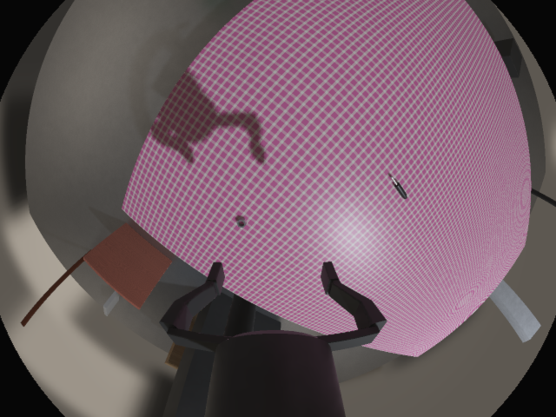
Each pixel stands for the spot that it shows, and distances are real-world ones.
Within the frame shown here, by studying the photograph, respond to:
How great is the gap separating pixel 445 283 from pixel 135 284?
1.757m

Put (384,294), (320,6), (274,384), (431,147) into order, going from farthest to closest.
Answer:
(384,294)
(431,147)
(320,6)
(274,384)

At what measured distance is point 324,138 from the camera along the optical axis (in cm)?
22.8

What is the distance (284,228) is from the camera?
28.0cm

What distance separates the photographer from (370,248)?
0.961 ft

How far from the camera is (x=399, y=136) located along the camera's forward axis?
22.0 centimetres

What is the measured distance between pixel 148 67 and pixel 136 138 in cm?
56.9

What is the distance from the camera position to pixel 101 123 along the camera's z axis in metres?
0.984

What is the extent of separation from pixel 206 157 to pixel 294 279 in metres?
0.253

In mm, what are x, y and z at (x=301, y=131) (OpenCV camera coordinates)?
(31, -100, 226)

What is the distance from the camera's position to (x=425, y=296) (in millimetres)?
361

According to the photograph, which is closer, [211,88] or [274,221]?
[211,88]

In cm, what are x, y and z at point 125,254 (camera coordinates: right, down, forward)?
(-126.3, 38.5, 113.7)

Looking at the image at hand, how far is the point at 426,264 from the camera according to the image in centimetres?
31.3

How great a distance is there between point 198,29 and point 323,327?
5.619ft

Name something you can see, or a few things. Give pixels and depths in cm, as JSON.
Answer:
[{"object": "plug", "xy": [400, 188], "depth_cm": 24.1}, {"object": "nut", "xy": [241, 220], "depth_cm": 26.9}]

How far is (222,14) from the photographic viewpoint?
721mm

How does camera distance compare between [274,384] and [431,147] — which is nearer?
[274,384]
